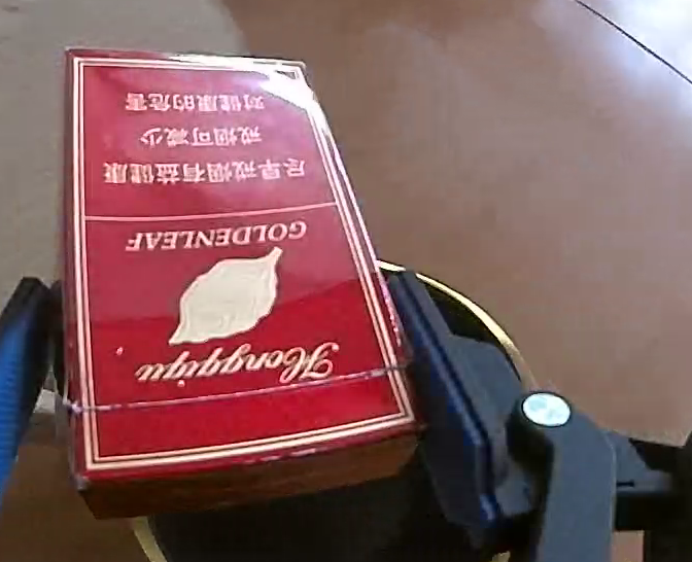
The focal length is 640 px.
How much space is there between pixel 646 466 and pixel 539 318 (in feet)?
2.023

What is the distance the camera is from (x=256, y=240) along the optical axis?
4.35 inches

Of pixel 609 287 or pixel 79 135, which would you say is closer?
pixel 79 135

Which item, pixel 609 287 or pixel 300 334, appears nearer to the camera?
pixel 300 334

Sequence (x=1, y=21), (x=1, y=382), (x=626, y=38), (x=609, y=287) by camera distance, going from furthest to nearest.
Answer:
(x=626, y=38), (x=609, y=287), (x=1, y=21), (x=1, y=382)

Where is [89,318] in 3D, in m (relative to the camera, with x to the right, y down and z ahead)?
(-0.040, 0.007, 0.094)

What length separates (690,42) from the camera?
853 millimetres

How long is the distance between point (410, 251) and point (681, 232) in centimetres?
35.1

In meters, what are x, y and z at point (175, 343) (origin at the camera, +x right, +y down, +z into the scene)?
(-0.026, 0.010, 0.097)

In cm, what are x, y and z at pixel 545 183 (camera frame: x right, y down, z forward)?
(24.7, -10.8, 74.6)

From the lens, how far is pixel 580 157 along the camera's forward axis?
763 millimetres

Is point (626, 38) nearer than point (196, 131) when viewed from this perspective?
No

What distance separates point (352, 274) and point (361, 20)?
84.2 centimetres

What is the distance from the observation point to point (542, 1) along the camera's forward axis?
88.7 cm

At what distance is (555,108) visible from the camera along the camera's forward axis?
79.5cm

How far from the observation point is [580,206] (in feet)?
2.402

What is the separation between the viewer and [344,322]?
10.7 cm

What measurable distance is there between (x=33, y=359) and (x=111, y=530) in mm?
564

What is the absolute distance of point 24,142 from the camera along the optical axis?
225mm

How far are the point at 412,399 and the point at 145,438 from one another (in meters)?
0.042

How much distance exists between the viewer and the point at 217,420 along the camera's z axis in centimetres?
9.3

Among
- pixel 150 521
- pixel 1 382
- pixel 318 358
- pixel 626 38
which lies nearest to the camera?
pixel 1 382

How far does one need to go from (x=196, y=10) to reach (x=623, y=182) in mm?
648
